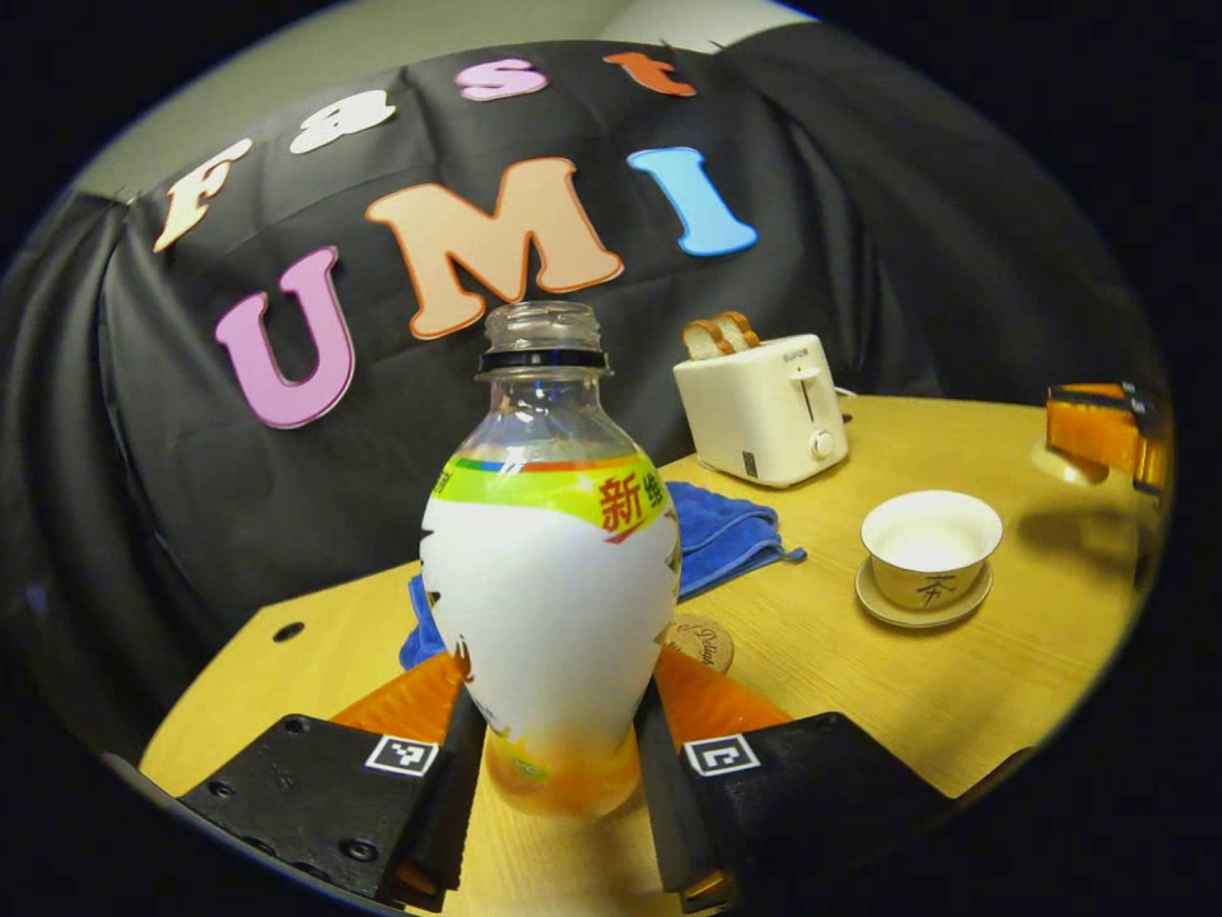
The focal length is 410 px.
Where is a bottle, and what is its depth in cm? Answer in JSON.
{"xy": [547, 524], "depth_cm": 7.6}
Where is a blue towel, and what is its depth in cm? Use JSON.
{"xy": [730, 526], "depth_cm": 33.1}
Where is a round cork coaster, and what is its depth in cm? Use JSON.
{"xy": [695, 634], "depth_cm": 23.1}
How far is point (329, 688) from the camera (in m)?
0.275
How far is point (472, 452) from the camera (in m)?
0.090
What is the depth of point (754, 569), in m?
0.289
